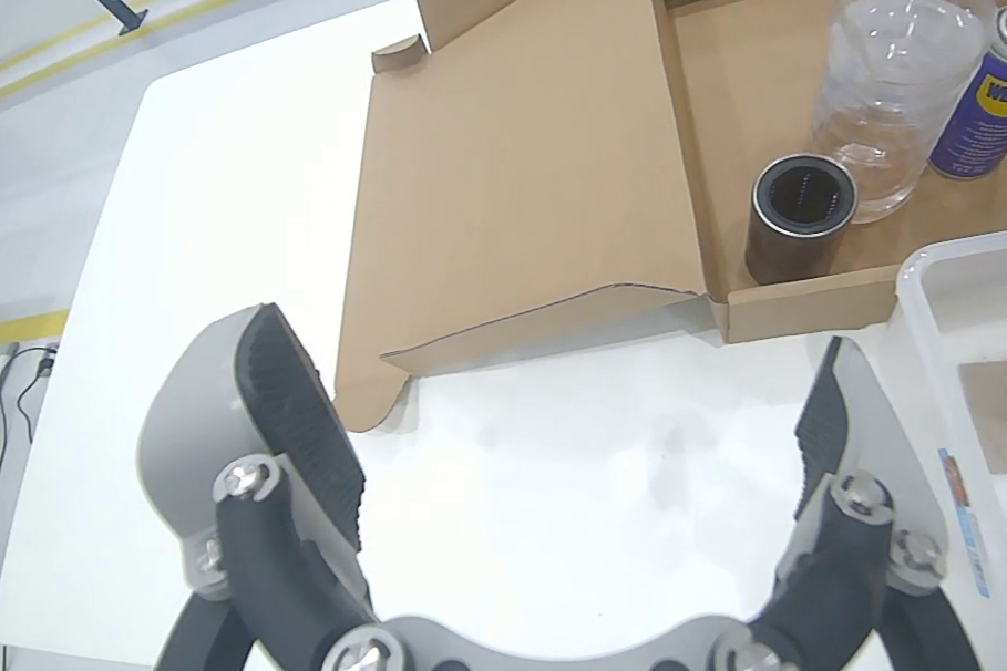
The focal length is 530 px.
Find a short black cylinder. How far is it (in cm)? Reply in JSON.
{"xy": [804, 197], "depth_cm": 28.7}
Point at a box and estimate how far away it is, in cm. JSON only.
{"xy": [583, 124], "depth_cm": 34.8}
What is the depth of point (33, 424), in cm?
154.9
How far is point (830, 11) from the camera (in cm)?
39.0
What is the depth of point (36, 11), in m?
2.594
